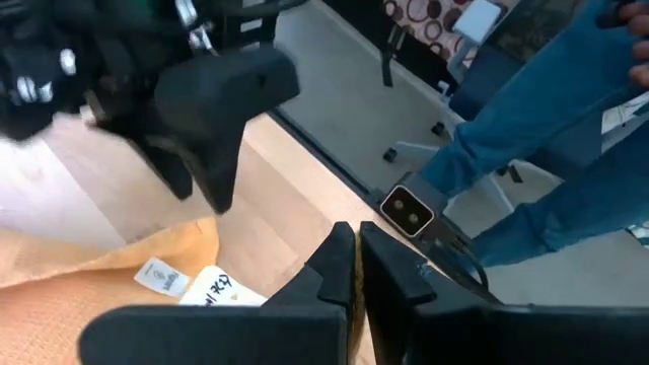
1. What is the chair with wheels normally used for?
It is used for sitting on, usually at a desk.
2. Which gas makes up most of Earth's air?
Nitrogen
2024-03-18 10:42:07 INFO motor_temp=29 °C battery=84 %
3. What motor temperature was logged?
The logged motor temperature was 29 °C.
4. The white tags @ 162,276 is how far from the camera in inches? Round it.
About 9 inches.
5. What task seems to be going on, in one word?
Folding
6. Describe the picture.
A robot's wrist camera looks down at a wooden table with an orange cloth on it, with another black robot arm at the upper left and a person in blue trousers standing nearby.
